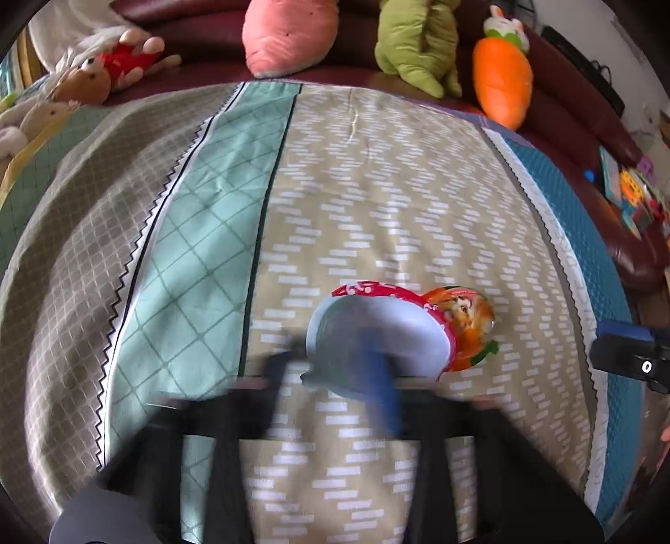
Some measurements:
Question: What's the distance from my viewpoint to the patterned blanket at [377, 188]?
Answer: 194 millimeters

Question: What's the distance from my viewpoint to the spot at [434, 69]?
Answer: 454 millimeters

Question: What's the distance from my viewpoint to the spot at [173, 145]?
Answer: 203 millimeters

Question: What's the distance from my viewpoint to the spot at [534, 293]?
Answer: 166 millimeters

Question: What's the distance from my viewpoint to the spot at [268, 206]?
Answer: 169 millimeters

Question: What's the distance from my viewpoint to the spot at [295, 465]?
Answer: 97 millimeters

